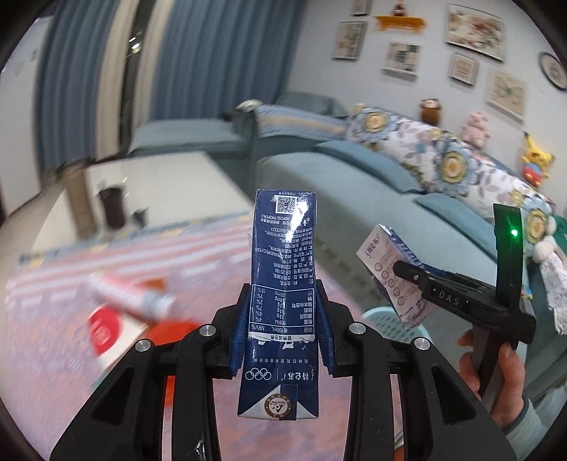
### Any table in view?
Yes.

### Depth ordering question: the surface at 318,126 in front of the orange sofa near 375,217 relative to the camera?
This photo doesn't show any orange sofa.

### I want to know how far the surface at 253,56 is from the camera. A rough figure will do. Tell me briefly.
In camera coordinates, the surface at 253,56 has a depth of 1.70 meters.

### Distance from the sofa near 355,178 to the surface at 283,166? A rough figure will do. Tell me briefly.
The straight-line distance between the surface at 283,166 and the sofa near 355,178 is 0.34 meters.

